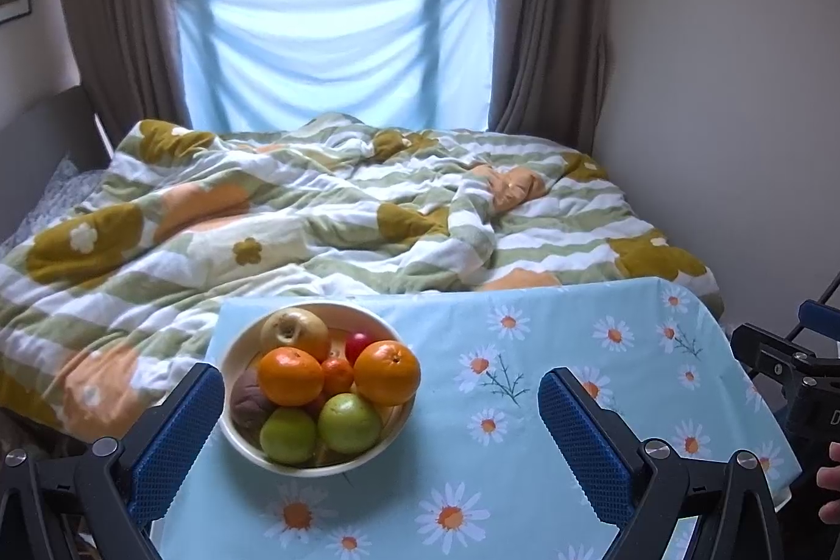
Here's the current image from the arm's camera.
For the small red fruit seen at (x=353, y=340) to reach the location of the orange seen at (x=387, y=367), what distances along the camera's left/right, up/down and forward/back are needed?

Right: 0.034 m, down: 0.007 m, back: 0.079 m

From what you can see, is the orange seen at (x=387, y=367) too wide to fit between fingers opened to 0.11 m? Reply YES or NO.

NO

